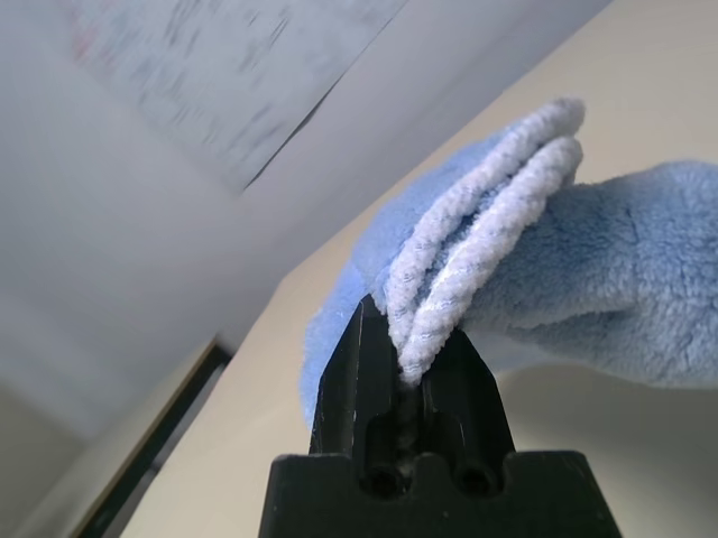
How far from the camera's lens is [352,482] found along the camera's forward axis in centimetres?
6.5

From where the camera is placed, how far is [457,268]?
3.70 inches

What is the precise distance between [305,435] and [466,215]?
387mm

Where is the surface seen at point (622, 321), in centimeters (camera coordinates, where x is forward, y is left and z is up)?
(11.2, -6.9, -1.3)

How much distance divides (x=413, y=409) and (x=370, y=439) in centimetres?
1.6

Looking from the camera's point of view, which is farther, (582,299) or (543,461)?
(582,299)

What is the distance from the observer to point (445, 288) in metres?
0.094

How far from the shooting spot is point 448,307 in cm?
9.4

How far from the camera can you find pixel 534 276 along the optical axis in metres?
0.111

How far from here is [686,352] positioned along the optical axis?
0.346 feet

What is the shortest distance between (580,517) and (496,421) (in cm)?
2.3

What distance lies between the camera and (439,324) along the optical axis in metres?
0.094

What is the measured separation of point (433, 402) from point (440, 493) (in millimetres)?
21

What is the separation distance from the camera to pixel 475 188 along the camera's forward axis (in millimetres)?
98

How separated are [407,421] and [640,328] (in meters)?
0.066

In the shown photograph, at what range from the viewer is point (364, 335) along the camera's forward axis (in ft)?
0.333

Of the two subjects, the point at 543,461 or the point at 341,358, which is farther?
the point at 341,358

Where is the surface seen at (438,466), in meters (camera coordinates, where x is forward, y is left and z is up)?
(0.068, -0.013, -0.031)

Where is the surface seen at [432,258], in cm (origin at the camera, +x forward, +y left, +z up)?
(10.0, -1.8, 0.3)

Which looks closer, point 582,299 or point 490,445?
point 490,445
